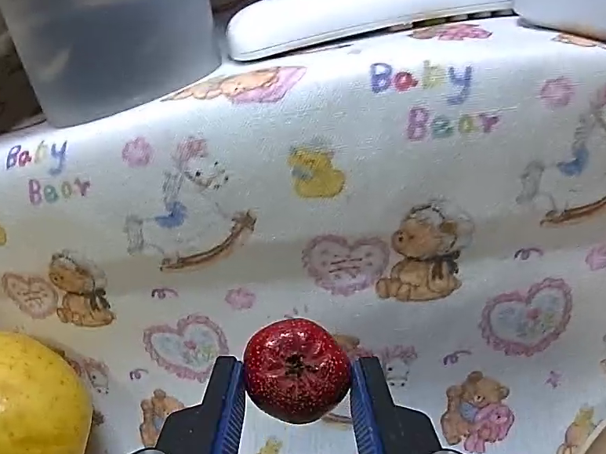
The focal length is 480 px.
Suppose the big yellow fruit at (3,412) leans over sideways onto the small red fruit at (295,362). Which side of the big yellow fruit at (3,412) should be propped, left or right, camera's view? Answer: right
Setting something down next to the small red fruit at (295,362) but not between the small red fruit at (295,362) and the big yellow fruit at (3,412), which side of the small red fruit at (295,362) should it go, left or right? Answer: right
